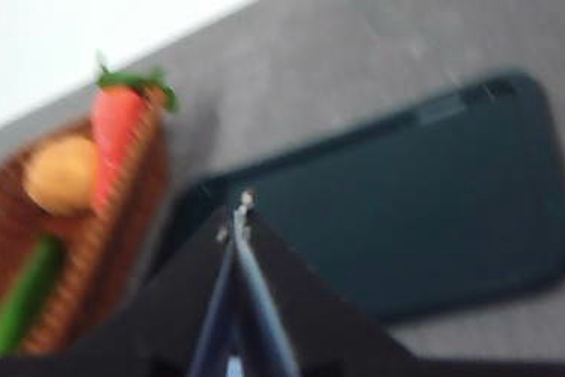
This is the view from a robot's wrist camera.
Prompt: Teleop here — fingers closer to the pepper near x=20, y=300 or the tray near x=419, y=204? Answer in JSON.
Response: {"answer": "tray"}

